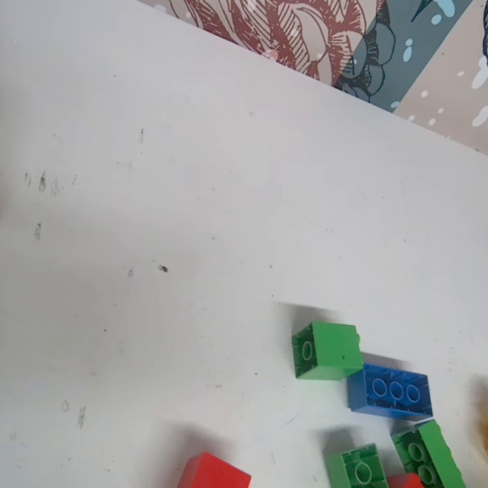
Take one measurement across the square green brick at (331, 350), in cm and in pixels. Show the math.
Actual size ≈ 4.9 cm
Endpoints: (293, 350), (359, 350)
Size in pixels = 359 − 293 = 66 px
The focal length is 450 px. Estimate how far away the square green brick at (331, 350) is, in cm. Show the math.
Distance = focal length × actual size ÷ size in pixels = 450 × 4.9 ÷ 66 = 33.4 cm
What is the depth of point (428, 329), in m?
0.416
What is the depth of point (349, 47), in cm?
49.6
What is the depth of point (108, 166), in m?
0.337
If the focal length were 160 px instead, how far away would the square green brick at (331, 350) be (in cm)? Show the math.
Distance = focal length × actual size ÷ size in pixels = 160 × 4.9 ÷ 66 = 11.9 cm
